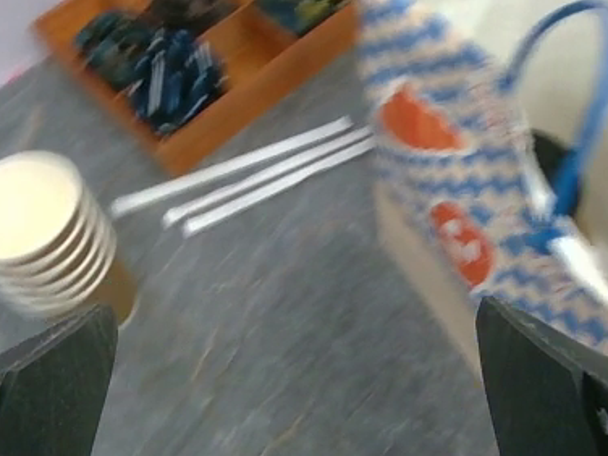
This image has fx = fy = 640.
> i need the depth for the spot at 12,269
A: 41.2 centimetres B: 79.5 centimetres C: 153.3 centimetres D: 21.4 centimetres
A
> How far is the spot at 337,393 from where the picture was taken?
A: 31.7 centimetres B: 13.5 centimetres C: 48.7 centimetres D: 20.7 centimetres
C
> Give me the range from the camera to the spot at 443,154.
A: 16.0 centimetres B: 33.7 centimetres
B
